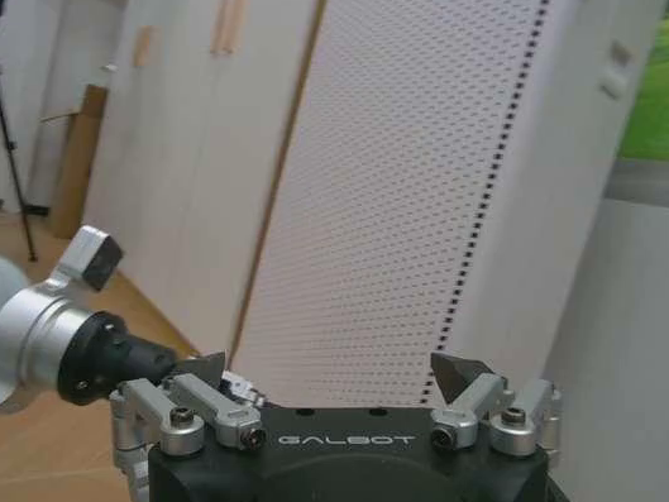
<question>From where the camera sits, does pixel 60,70 lie nearer than pixel 323,61?</question>
<answer>No</answer>
<question>What's the camera depth reading for pixel 234,239 in cm? Leave out the unit.</question>
<answer>113.0</answer>
<question>Pixel 178,63 is how far from the camera in cm? Leave out the unit.</question>
<answer>150.7</answer>
<question>Pick the farther one: pixel 582,393 or pixel 387,393.</question>
<answer>pixel 582,393</answer>
